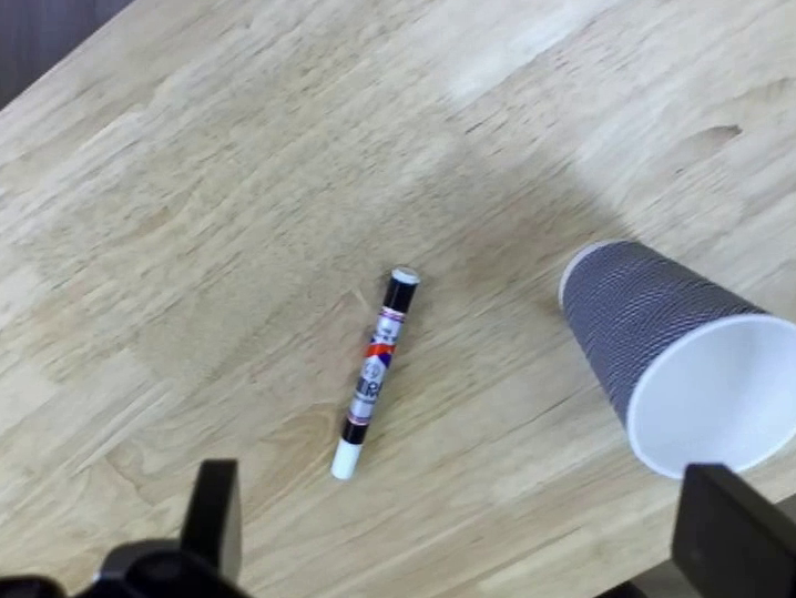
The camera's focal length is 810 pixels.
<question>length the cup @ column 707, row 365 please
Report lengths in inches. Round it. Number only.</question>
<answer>5</answer>
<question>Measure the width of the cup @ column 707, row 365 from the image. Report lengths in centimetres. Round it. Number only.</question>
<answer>9</answer>
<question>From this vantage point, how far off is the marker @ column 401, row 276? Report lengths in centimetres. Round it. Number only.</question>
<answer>46</answer>
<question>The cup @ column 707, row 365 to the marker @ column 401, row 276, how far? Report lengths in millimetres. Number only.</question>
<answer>166</answer>
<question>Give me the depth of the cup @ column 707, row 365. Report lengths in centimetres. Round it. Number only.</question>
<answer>37</answer>
